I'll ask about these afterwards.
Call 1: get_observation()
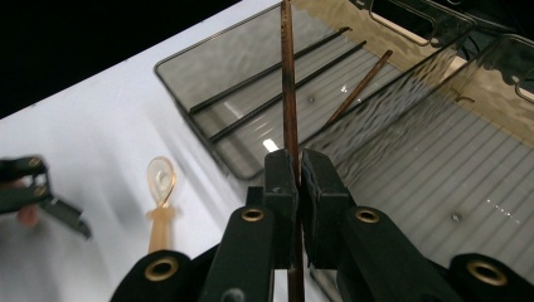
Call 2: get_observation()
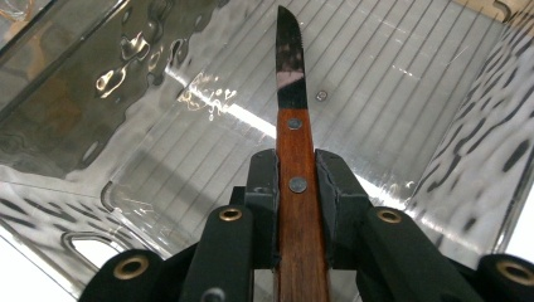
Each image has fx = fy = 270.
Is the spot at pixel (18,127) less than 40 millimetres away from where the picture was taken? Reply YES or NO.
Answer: NO
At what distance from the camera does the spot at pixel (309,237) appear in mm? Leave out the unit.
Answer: 74
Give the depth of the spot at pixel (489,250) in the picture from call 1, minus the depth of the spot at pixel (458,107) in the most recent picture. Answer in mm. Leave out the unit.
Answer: 46
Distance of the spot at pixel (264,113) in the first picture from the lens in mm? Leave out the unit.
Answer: 305
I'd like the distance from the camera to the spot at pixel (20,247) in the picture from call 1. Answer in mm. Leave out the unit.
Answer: 252
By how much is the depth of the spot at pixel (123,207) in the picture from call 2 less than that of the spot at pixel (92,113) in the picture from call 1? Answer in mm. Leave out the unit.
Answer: 176
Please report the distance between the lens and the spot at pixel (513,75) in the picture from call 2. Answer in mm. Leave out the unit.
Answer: 131
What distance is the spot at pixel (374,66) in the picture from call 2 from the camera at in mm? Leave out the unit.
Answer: 177
